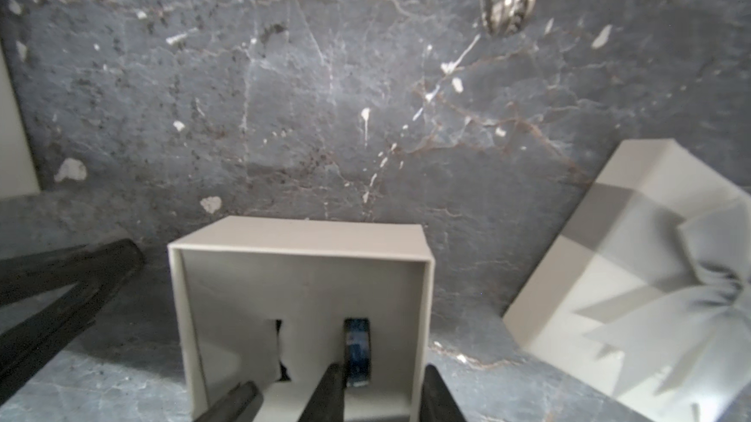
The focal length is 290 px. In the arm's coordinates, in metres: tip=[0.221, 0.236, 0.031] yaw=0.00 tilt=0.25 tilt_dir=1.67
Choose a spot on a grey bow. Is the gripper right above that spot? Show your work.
Grey bow: pixel (705, 331)
Where the gripper would land: (387, 372)
Gap right in the image ≈ 0.100 m
Gap up in the image ≈ 0.017 m
Image right, in the arm's axes = (cos(yaw), sin(yaw)) = (cos(0.00), sin(0.00)) = (1.000, 0.000)
Image up, in the arm's axes = (-sin(yaw), cos(yaw)) = (0.000, 1.000)
Move = gap right × image right + gap up × image up = 0.100 × (1.000, 0.000) + 0.017 × (0.000, 1.000) = (0.100, 0.017) m
New position = tip + move = (0.221, 0.236) + (0.100, 0.017) = (0.321, 0.253) m
Distance to move = √(0.100² + 0.017²) = 0.101 m
Lined up (within 0.02 m)? 0.101 ≥ 0.02, so no
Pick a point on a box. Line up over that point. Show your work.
Box: pixel (653, 177)
Where the gripper would land: (387, 372)
Gap right in the image ≈ 0.078 m
Gap up in the image ≈ 0.062 m
Image right, in the arm's axes = (cos(yaw), sin(yaw)) = (cos(0.00), sin(0.00)) = (1.000, 0.000)
Image up, in the arm's axes = (-sin(yaw), cos(yaw)) = (0.000, 1.000)
Move = gap right × image right + gap up × image up = 0.078 × (1.000, 0.000) + 0.062 × (0.000, 1.000) = (0.078, 0.062) m
New position = tip + move = (0.221, 0.236) + (0.078, 0.062) = (0.299, 0.298) m
Distance to move = √(0.078² + 0.062²) = 0.100 m
Lined up to begin with (within 0.02 m)? 0.100 ≥ 0.02, so no
